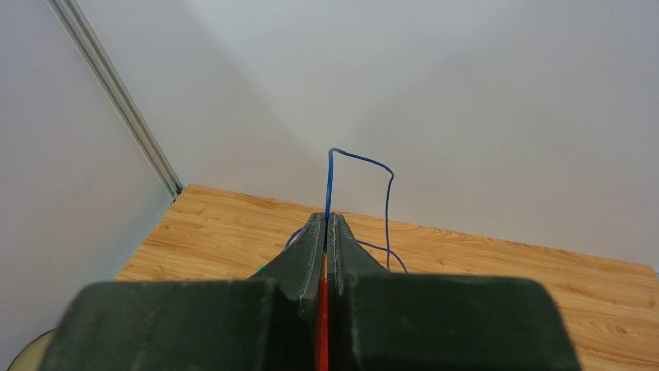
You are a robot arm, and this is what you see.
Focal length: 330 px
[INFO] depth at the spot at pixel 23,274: 633 millimetres
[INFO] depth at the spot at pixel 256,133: 723 millimetres
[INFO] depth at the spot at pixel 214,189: 930 millimetres
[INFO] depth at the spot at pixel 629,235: 618 millimetres
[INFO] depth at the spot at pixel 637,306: 606 millimetres
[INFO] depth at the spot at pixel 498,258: 700 millimetres
